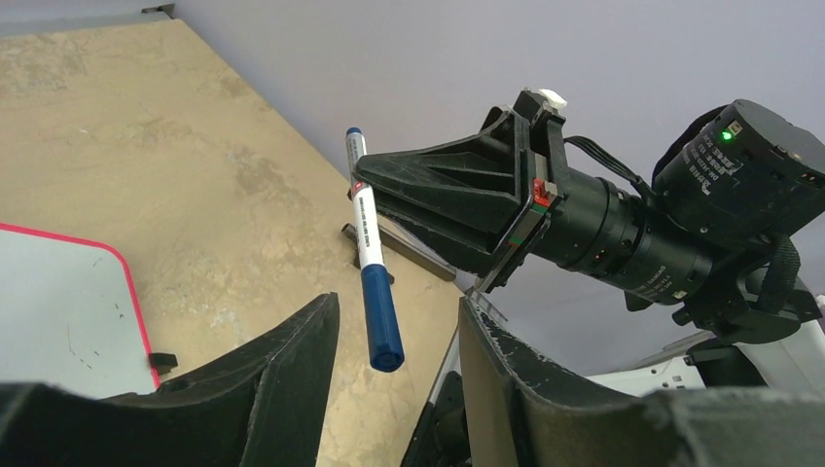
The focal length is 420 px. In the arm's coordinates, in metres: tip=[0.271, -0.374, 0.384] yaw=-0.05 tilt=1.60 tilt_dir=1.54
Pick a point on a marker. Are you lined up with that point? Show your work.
Marker: at (382, 321)
Going straight down, the gripper lands at: (384, 315)
Error right in the image ~ -0.001 m
Error up in the image ~ -0.002 m
Image right, in the arm's axes = (cos(yaw), sin(yaw)) = (cos(-0.05), sin(-0.05)) = (0.999, -0.050)
Image up, in the arm's axes = (-sin(yaw), cos(yaw)) = (0.050, 0.999)
Move = error right * image right + error up * image up = -0.001 * (0.999, -0.050) + (-0.002) * (0.050, 0.999) = (-0.001, -0.002) m
Goal = tip + move = (0.271, -0.374) + (-0.001, -0.002) = (0.270, -0.376) m
Length of the move = sqrt((-0.001)**2 + (-0.002)**2) = 0.002 m
Lined up (within 0.02 m)? 0.002 < 0.02, so yes
